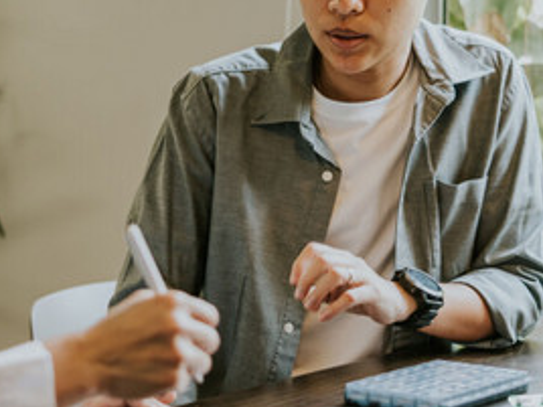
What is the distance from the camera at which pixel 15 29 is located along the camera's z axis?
316 cm

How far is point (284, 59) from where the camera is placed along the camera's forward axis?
2.02 meters

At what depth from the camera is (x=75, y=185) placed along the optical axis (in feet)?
10.0

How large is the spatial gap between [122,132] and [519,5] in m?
0.93

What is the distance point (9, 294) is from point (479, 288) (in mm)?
1665

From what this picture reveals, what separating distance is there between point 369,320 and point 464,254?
17 cm

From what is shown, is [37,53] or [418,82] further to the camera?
[37,53]

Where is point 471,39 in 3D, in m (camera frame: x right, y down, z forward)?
(0.31, -0.26, 2.13)

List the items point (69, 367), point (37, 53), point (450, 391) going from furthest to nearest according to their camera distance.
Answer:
point (37, 53), point (450, 391), point (69, 367)

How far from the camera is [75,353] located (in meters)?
1.12

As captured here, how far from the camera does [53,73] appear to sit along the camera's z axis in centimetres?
308

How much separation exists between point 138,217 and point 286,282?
0.24m

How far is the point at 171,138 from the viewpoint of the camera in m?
1.99

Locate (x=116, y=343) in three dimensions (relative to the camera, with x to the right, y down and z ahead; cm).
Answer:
(-13, 11, 111)

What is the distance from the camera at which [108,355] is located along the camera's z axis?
1109mm

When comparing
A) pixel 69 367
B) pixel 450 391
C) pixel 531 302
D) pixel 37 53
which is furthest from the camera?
pixel 37 53

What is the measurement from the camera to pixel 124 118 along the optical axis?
116 inches

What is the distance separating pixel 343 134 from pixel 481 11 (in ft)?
2.21

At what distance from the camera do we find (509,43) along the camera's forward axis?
2.52 metres

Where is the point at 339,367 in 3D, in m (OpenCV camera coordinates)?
(0.08, 0.20, 1.69)

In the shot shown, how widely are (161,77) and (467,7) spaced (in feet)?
2.26

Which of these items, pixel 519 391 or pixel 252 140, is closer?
pixel 519 391
